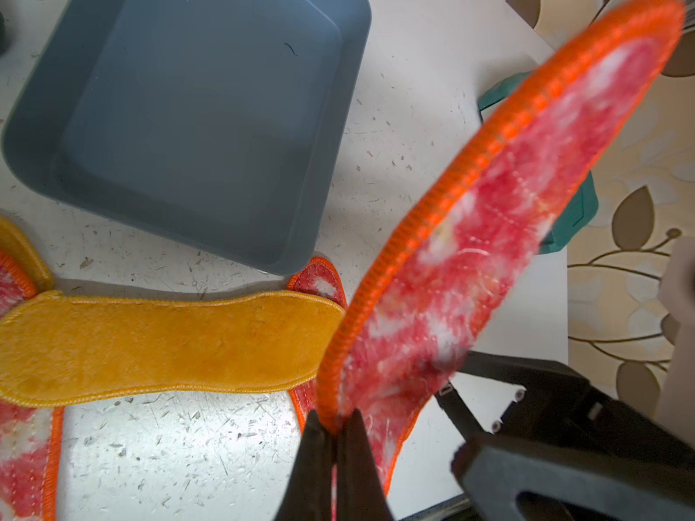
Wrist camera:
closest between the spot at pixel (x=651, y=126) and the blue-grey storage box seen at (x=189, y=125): the blue-grey storage box seen at (x=189, y=125)
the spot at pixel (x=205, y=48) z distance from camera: 23 cm
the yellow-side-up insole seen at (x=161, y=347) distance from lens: 20 cm
